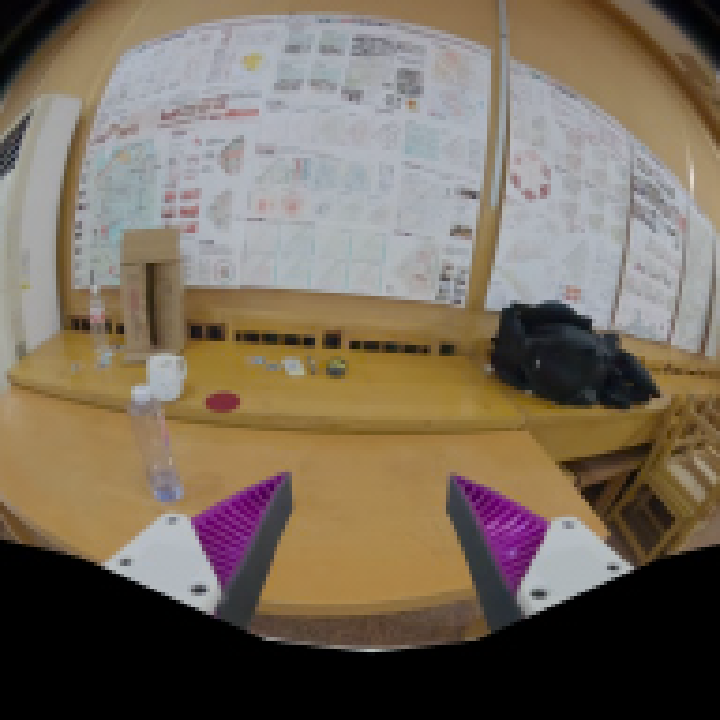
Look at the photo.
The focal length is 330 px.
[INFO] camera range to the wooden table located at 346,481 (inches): 25
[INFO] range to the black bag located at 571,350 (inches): 34
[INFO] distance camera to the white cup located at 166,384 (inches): 27
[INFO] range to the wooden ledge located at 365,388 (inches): 37
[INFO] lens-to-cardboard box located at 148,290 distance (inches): 35
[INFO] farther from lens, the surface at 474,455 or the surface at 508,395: surface at 508,395
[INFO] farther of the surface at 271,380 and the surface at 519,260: surface at 519,260
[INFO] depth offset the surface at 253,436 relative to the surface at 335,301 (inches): -17
